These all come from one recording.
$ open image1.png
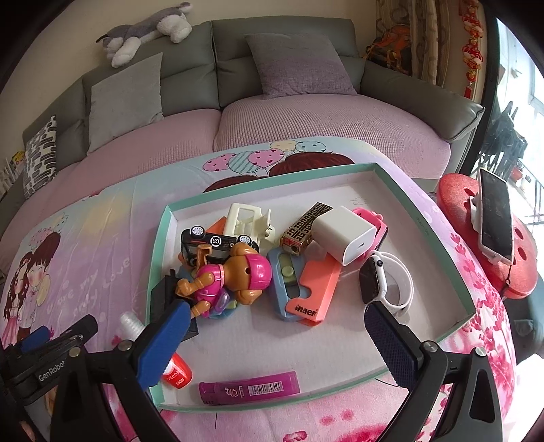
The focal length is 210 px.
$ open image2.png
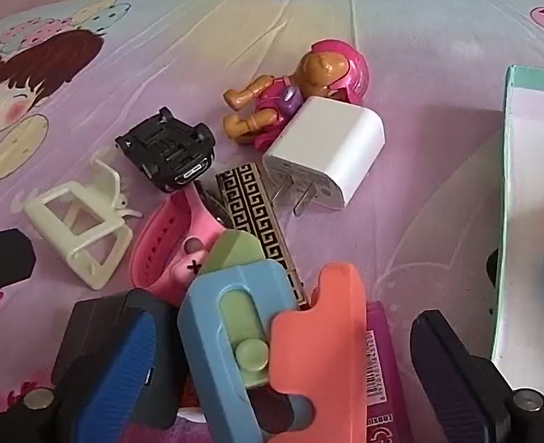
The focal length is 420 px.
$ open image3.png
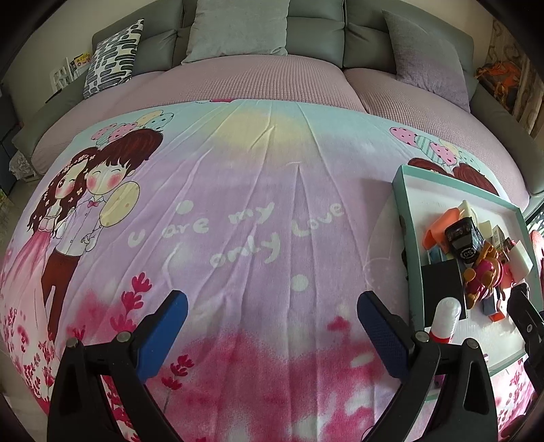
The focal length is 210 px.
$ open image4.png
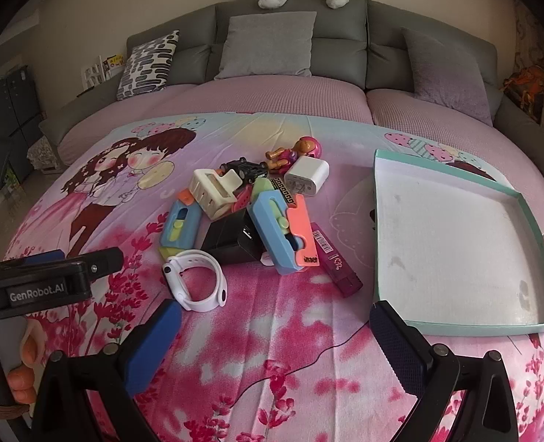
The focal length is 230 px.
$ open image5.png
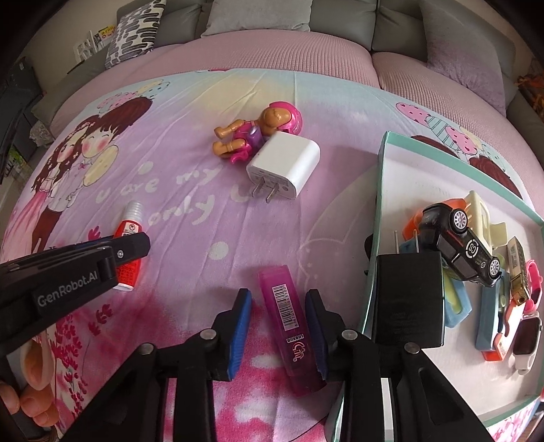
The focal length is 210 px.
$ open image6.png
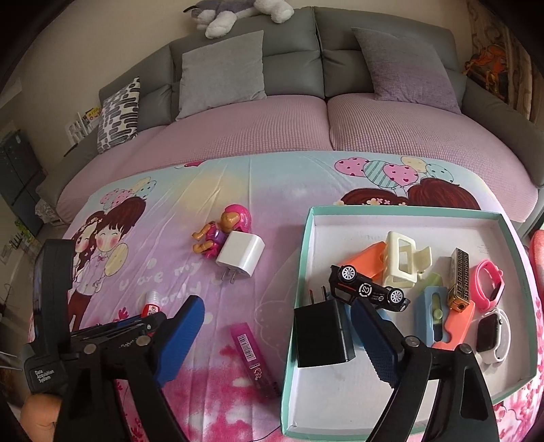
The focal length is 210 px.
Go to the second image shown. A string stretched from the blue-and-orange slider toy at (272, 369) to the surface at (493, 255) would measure 0.103m.
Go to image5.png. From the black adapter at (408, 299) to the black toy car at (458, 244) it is 0.043m.
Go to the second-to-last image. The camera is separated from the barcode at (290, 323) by 0.108m.
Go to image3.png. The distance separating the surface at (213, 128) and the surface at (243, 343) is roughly 0.273m.
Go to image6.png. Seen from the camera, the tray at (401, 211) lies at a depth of 0.212m.
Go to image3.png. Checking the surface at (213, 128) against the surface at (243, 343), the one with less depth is the surface at (243, 343).
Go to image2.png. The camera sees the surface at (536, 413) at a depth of 0.063m.
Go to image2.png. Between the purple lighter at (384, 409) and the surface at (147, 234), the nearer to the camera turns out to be the purple lighter at (384, 409).
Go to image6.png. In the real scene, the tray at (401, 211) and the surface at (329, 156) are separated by 0.187m, point to point.
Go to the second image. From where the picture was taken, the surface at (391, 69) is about 0.239m away.
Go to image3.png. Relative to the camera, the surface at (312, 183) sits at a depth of 0.211m.
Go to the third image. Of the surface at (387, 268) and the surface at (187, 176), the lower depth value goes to the surface at (387, 268).
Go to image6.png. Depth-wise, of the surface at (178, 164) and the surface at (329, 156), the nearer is the surface at (329, 156).
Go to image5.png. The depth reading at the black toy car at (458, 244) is 0.081m.
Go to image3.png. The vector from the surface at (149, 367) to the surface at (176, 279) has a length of 0.105m.
